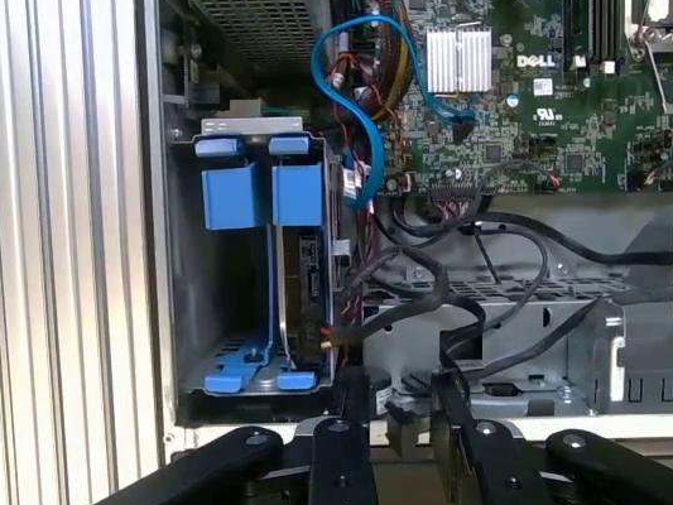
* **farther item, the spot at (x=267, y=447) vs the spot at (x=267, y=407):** the spot at (x=267, y=407)
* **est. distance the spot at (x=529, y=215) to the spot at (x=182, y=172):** 0.25 metres
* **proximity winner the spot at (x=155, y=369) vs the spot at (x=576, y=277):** the spot at (x=155, y=369)
